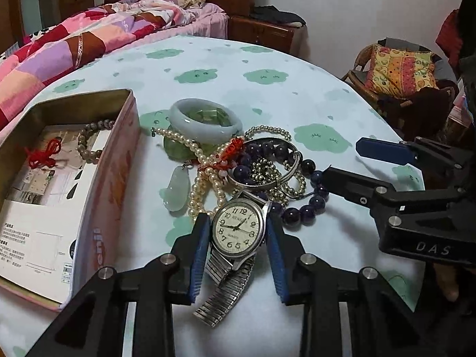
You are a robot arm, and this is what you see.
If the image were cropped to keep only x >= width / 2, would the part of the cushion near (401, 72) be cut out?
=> no
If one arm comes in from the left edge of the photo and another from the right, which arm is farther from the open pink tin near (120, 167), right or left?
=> right
